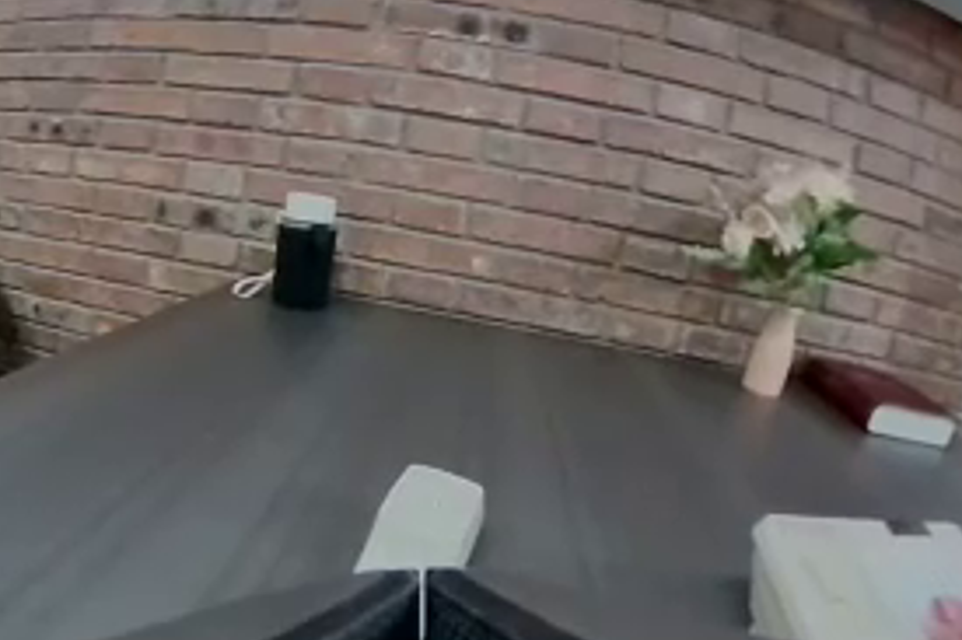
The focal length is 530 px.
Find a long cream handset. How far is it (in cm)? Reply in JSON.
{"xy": [425, 519], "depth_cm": 25.1}
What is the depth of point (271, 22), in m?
0.77
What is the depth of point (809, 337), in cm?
75.9
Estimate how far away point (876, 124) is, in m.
0.67
